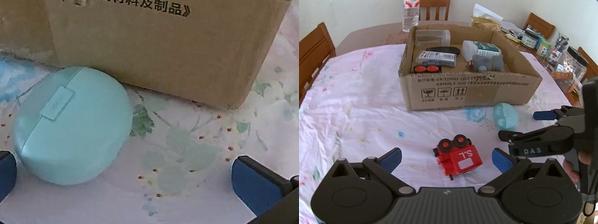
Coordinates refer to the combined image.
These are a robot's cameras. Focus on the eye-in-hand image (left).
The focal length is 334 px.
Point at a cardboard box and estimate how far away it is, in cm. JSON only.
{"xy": [136, 23], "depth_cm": 13.2}
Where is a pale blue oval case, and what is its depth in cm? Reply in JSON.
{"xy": [72, 126], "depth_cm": 13.8}
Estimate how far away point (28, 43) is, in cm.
16.3
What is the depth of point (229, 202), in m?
0.139
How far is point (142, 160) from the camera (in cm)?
15.2
